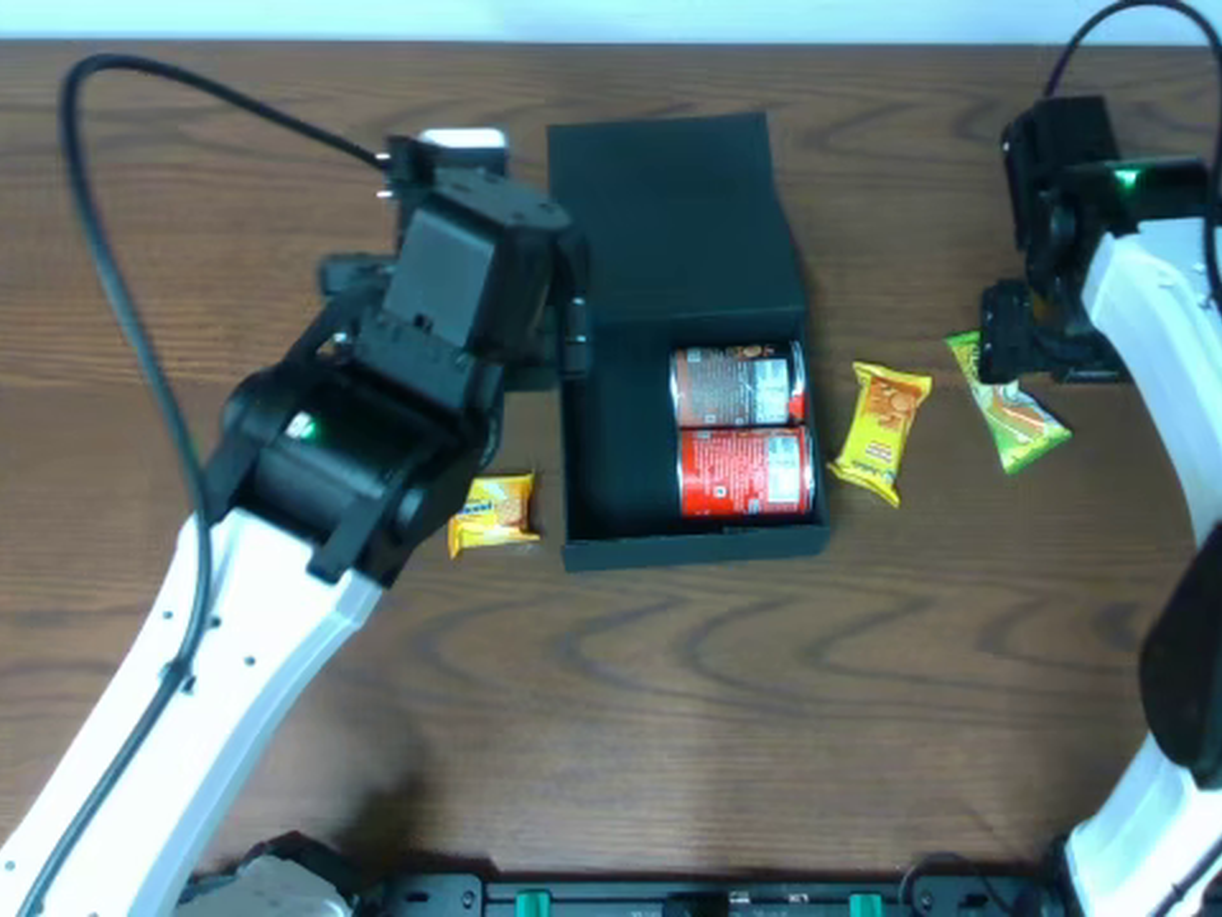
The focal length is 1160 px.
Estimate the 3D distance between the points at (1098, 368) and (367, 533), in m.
0.519
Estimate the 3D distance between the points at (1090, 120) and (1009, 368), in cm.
16.9
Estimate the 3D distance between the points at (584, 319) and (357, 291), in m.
0.115
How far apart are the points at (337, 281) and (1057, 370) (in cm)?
45.5
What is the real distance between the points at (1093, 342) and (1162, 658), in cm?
25.8
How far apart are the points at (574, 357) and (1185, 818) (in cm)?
37.7
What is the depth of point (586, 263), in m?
0.598
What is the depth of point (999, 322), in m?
0.775
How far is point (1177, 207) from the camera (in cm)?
57.6
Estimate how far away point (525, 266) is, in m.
0.462
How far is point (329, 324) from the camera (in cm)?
59.8
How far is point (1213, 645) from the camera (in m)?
0.469
